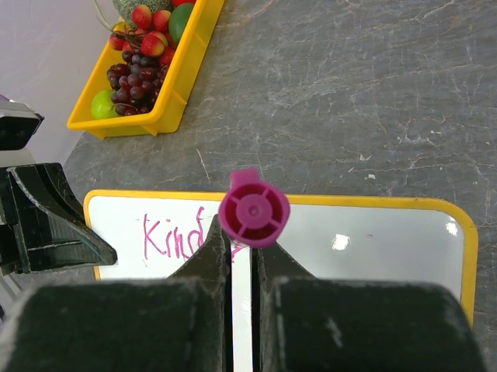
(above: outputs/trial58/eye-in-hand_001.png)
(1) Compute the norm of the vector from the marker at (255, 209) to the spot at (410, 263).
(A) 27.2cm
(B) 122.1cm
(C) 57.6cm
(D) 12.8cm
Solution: D
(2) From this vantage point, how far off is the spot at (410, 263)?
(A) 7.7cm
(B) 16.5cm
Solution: B
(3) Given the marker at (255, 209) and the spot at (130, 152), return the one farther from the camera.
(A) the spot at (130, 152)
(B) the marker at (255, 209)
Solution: A
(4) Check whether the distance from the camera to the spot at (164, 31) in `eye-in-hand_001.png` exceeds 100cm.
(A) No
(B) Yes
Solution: A
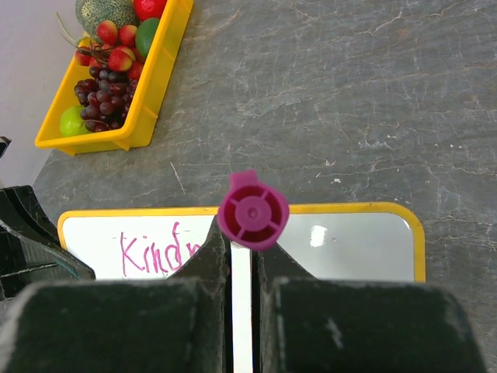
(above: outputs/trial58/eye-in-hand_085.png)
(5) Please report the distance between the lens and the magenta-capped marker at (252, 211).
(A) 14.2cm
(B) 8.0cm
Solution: B
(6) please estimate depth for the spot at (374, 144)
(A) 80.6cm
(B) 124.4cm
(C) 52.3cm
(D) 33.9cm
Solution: D
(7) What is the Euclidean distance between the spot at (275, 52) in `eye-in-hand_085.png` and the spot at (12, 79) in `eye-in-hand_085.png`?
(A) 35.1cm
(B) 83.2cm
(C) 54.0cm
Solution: C
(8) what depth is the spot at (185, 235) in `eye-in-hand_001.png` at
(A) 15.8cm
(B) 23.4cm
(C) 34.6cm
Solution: B
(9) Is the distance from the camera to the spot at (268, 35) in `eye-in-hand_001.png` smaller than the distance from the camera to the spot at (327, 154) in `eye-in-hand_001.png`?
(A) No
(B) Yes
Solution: A
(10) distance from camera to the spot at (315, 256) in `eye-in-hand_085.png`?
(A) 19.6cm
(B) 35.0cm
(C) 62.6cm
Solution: A
